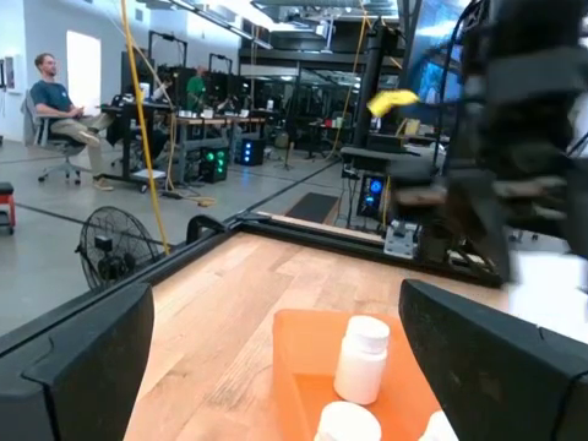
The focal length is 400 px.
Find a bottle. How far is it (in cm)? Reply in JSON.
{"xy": [365, 341], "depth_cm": 34.4}
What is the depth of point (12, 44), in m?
5.097
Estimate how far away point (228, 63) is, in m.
5.269
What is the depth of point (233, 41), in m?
5.385
